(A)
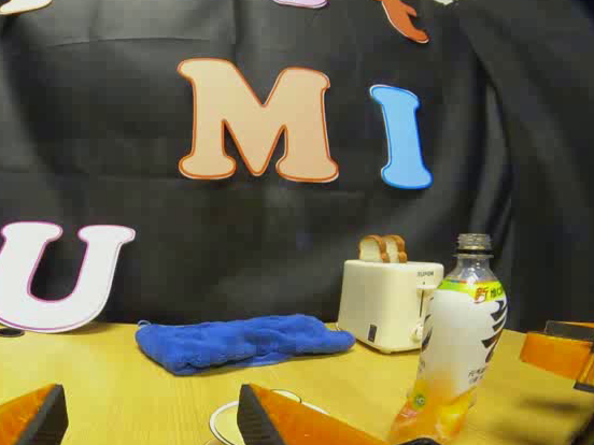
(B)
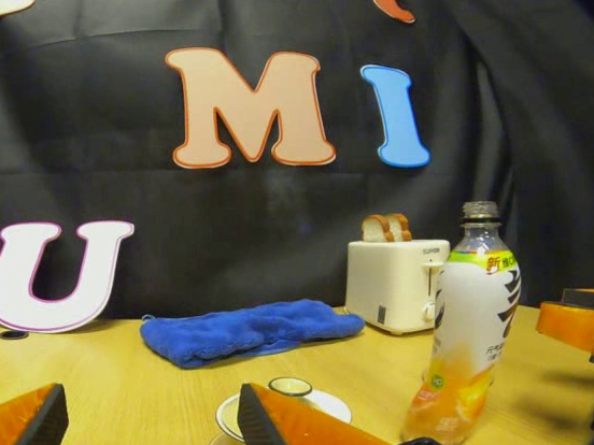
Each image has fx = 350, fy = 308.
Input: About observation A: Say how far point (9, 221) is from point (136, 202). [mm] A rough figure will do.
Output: 276 mm.
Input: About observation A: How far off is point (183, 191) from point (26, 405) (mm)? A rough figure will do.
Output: 616 mm.
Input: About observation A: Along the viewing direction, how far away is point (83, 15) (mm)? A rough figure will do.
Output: 592 mm.
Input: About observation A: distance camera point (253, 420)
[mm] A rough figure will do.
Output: 118 mm.
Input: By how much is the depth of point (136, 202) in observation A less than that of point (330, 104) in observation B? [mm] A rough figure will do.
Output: 166 mm.
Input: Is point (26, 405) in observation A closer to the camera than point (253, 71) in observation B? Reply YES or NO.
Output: YES.
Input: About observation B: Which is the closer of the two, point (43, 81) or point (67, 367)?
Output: Point (67, 367).
